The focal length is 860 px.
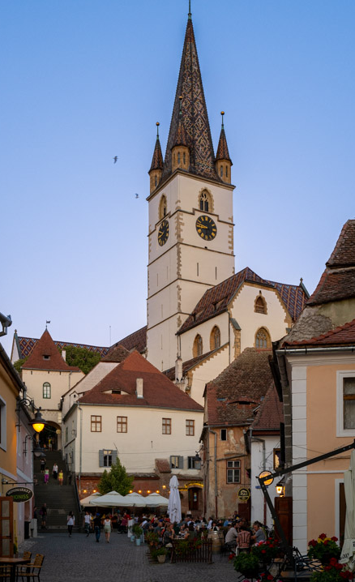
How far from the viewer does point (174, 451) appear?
6406 centimetres

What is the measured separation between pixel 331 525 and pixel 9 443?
1242 cm

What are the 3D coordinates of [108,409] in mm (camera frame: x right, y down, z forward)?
(-5083, 8717, 62973)

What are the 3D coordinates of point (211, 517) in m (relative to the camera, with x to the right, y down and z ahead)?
(1.99, 13.07, 49.33)

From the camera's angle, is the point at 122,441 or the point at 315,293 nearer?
the point at 315,293

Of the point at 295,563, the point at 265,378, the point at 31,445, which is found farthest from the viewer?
the point at 265,378

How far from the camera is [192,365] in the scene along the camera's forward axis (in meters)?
77.0

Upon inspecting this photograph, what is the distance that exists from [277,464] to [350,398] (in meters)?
17.8

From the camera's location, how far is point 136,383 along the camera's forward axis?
2579 inches

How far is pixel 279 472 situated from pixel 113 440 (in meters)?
47.2

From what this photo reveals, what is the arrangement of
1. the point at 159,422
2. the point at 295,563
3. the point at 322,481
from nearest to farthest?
1. the point at 295,563
2. the point at 322,481
3. the point at 159,422

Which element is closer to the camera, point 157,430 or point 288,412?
point 288,412

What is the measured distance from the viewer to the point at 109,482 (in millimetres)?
55290

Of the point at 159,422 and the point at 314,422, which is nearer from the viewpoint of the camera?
the point at 314,422

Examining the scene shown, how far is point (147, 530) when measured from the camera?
3924 cm

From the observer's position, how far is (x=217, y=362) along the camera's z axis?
3055 inches

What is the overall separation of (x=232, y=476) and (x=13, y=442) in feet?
73.3

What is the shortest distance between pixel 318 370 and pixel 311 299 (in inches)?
171

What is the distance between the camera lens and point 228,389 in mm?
53077

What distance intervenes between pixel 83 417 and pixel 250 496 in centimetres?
2455

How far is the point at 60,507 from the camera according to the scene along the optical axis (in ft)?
177

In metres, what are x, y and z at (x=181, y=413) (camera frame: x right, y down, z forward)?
(0.34, 9.38, 65.49)

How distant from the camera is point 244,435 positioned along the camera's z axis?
1868 inches
